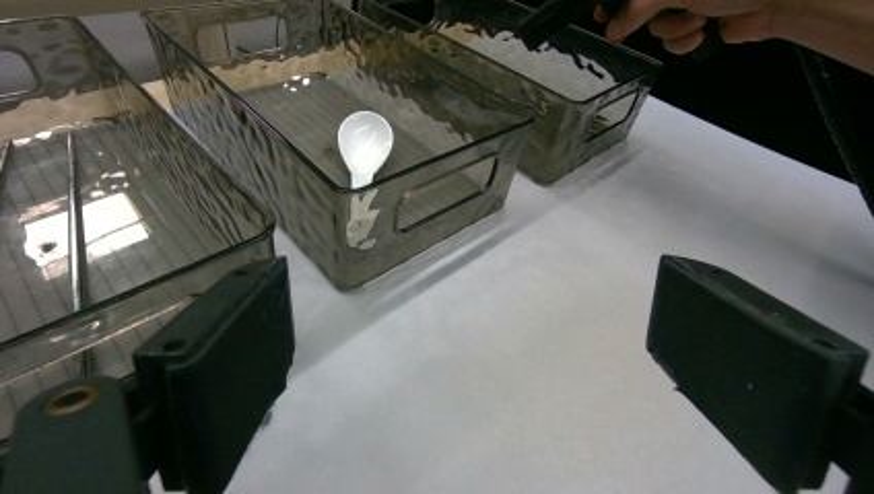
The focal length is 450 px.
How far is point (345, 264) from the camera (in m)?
0.245
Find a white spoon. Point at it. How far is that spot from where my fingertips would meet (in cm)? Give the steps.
Where the fingertips would meet: at (477, 272), depth: about 11.2 cm
White spoon: at (365, 136), depth: about 34.7 cm
Forward = object depth - fingertip depth = 34.7 - 11.2 = 23.5 cm
Right of the fingertips: about -6.4 cm
Down from the fingertips: about -9.2 cm
Distance = sqrt(forward^2 + right^2 + down^2) = sqrt(23.5^2 + (-6.4)^2 + (-9.2)^2) = 26.0 cm
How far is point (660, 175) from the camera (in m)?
0.410
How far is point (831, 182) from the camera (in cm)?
45.4
